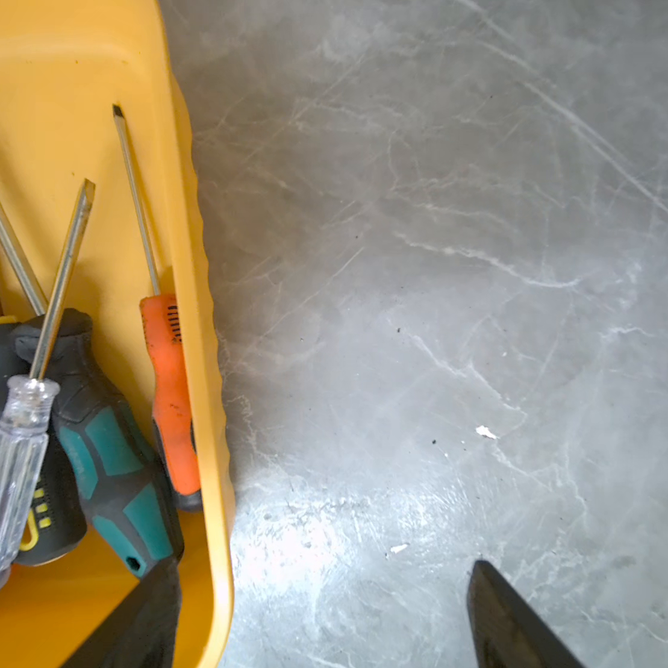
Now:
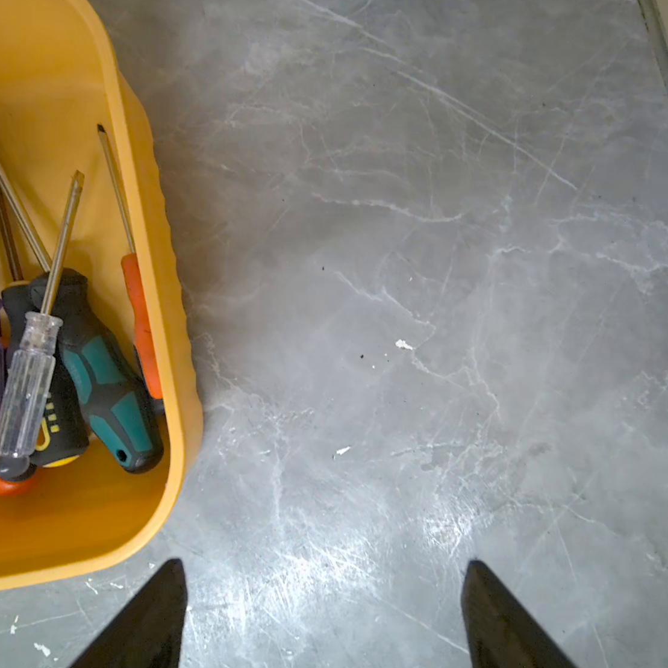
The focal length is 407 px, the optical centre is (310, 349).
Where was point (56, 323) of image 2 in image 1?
[51, 393]
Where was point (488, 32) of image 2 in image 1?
[648, 43]
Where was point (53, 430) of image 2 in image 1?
[42, 524]
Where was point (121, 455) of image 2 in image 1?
[133, 563]
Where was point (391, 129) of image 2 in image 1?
[506, 160]
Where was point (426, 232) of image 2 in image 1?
[531, 298]
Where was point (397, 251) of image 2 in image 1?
[493, 318]
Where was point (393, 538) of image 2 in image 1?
[444, 648]
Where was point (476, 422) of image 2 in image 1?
[557, 528]
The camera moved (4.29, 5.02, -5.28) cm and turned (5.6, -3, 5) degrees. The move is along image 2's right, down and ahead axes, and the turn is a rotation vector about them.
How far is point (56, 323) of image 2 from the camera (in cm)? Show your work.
In image 1: (51, 393)
Lens distortion: small
Corrected for the turn = (51, 393) rotated by (-5.6, 3, -5) degrees = (82, 453)
Shift in y = 453 - 323 = 130 px
Pixels from centre = 453 - 349 = 104 px
Depth = (focal length × move down - pixels from centre × move ahead) / shift = (407 × 5.02 - 104 × (-5.28)) / 130 = (2043.14 - (-549.12)) / 130 = 2592.26 / 130 = 19.9 cm
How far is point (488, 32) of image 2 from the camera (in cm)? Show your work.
In image 1: (648, 43)
Lens distortion: small, but non-square pixels can throw off triangulation
Depth by eye ≈ 23.2 cm
